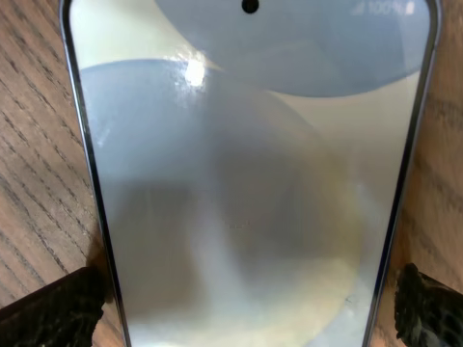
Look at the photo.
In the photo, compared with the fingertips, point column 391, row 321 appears lower.
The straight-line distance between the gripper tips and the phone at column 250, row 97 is 2 in.
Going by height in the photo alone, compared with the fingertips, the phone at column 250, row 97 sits higher.
